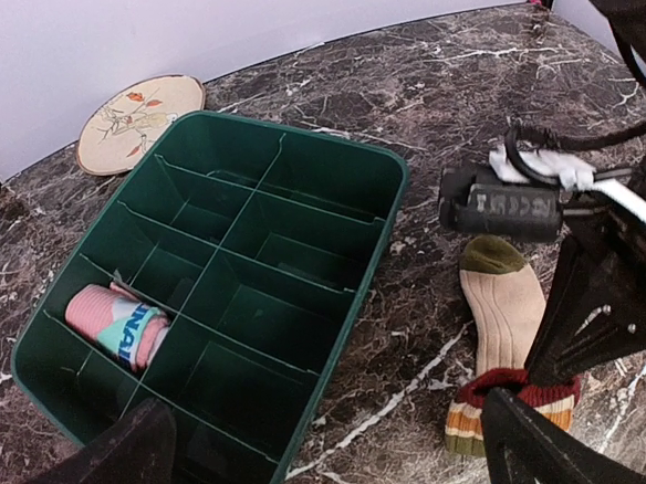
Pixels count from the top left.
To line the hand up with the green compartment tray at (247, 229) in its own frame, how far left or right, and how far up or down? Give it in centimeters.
left by 6.6 cm / down by 5.0 cm
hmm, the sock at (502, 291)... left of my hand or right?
right
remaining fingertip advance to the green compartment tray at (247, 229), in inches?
8.9 in
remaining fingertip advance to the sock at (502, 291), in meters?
0.186 m
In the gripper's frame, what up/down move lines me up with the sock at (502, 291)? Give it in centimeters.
down by 9.0 cm
